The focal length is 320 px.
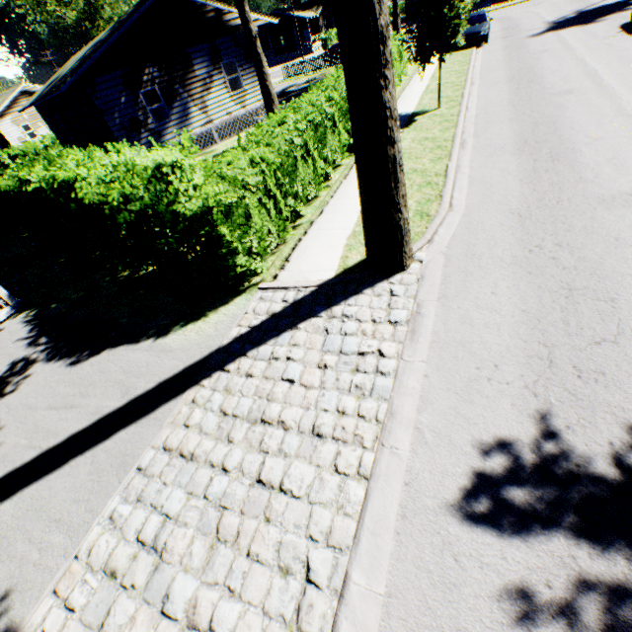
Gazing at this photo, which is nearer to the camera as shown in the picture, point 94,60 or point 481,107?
point 481,107

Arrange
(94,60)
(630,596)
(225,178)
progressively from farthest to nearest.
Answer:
(94,60) > (225,178) > (630,596)

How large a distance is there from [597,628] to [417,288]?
4.41 m

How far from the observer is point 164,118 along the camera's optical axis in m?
25.2

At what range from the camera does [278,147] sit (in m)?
7.48

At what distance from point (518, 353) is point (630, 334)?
1.38 metres

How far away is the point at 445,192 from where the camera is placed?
7906mm

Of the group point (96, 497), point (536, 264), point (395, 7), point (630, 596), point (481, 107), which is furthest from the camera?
point (395, 7)

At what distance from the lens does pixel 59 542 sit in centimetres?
402

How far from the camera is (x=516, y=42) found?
19344 mm

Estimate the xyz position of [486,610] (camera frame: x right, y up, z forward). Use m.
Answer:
(1.45, -2.50, 2.68)

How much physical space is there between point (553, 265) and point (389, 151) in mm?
3380

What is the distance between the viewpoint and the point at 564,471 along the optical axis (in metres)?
3.25

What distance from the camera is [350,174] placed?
10328 millimetres

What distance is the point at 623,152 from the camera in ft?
24.3

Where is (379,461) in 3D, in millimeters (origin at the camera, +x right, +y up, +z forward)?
(755, -1728, 3748)

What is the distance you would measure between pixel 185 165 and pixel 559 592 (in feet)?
25.1

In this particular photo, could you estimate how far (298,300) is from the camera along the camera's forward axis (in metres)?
6.30

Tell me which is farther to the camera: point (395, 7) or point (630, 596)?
point (395, 7)

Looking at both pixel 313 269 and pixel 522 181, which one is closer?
pixel 313 269

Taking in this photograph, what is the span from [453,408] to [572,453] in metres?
1.20

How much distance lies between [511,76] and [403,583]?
19336 mm

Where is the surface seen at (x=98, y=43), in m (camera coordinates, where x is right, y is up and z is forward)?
(-10.76, 13.44, 15.61)
